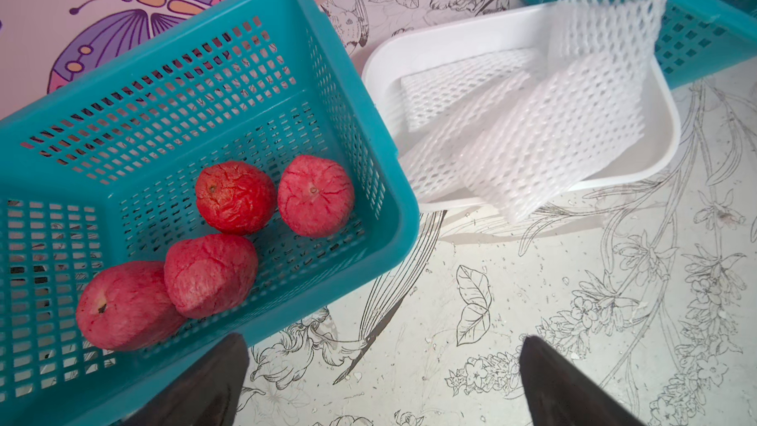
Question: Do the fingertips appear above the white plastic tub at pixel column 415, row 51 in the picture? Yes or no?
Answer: no

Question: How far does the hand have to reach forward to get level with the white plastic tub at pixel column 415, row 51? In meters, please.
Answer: 0.243 m

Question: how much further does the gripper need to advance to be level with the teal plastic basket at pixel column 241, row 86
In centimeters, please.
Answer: 25.5 cm

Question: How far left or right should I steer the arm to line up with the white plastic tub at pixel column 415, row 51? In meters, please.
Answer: 0.031 m to the right

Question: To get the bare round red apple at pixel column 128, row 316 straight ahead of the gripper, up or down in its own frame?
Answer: down

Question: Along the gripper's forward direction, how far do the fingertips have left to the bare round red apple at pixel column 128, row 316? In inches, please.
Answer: 3.8 in

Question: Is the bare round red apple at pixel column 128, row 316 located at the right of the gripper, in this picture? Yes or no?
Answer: no

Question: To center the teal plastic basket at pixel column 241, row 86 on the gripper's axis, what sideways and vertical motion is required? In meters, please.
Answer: 0.154 m to the left, 0.048 m up

